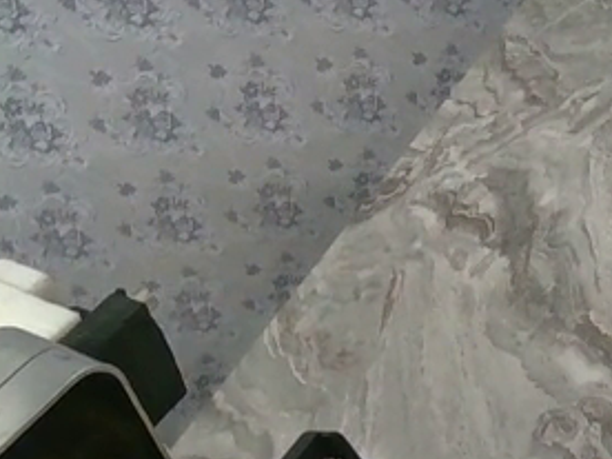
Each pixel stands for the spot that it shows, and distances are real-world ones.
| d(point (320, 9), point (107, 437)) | 60.4 centimetres. |
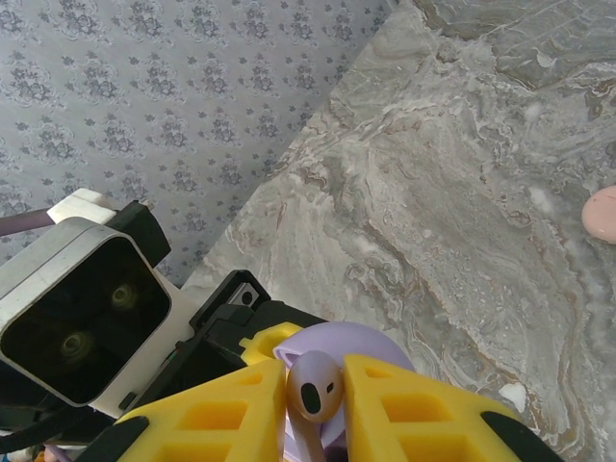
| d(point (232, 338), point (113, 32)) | 56.4 centimetres. |
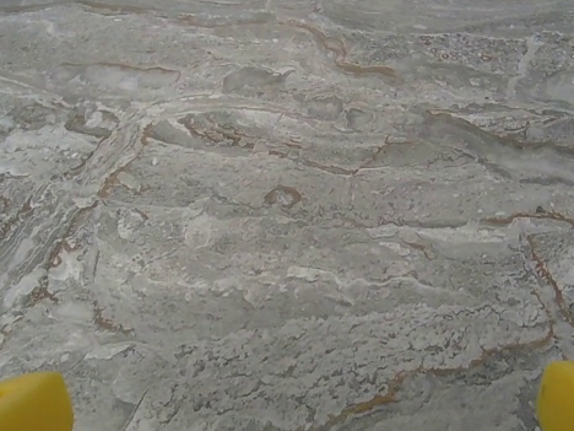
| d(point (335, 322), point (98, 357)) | 8.0 centimetres. |
